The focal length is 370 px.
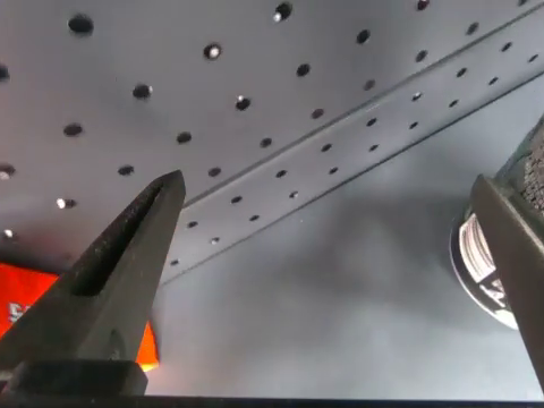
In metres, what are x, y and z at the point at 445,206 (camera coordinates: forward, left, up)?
(0.191, -0.093, -0.001)

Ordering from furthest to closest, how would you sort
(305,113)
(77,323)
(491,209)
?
1. (305,113)
2. (491,209)
3. (77,323)

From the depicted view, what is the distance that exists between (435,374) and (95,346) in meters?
0.147

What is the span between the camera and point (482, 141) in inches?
7.87

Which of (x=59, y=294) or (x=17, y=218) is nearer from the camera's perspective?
(x=59, y=294)

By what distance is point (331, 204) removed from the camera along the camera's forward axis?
20.9 cm

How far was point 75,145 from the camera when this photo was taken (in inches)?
4.86

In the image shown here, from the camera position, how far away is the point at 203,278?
0.209 metres

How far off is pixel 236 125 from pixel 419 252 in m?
0.113

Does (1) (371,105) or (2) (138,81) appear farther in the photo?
(1) (371,105)

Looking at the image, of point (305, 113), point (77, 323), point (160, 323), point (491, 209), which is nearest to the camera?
point (77, 323)

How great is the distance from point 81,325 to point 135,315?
2.0 cm

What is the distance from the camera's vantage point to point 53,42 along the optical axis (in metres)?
0.096

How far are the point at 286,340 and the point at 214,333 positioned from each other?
3.8cm

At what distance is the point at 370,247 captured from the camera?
19.3 centimetres

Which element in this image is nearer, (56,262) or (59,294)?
(59,294)

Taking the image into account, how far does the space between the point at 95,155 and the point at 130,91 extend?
29 mm

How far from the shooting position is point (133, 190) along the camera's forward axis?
0.151 m

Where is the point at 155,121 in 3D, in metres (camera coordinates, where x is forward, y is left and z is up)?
(0.128, 0.039, 0.028)

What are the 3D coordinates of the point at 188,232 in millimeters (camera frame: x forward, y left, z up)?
(187, 41, -14)

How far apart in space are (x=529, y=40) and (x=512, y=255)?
140mm

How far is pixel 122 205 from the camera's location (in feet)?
0.507

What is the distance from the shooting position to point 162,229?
113 millimetres
